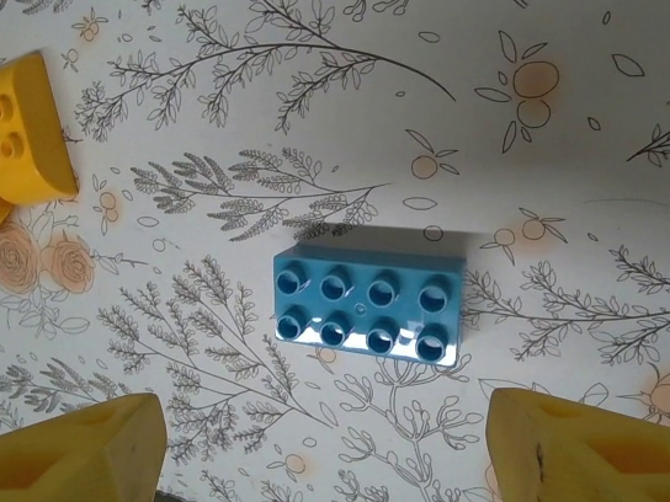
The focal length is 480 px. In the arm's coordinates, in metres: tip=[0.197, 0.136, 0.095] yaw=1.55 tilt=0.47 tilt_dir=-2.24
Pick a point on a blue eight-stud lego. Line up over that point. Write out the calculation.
Blue eight-stud lego: at (368, 302)
Spot straight below the gripper: (401, 310)
Offset right in the image ≈ -0.011 m
Offset up in the image ≈ 0.002 m
Image right, in the arm's axes = (cos(yaw), sin(yaw)) = (cos(1.55), sin(1.55)) = (0.021, 1.000)
Image up, in the arm's axes = (-sin(yaw), cos(yaw)) = (-1.000, 0.021)
Move = offset right × image right + offset up × image up = -0.011 × (0.021, 1.000) + 0.002 × (-1.000, 0.021) = (-0.002, -0.011) m
Goal = tip + move = (0.197, 0.136) + (-0.002, -0.011) = (0.195, 0.125) m
Length of the move = √((-0.002)² + (-0.011)²) = 0.011 m
Lined up before moving (within 0.02 m)? 0.011 < 0.02, so yes
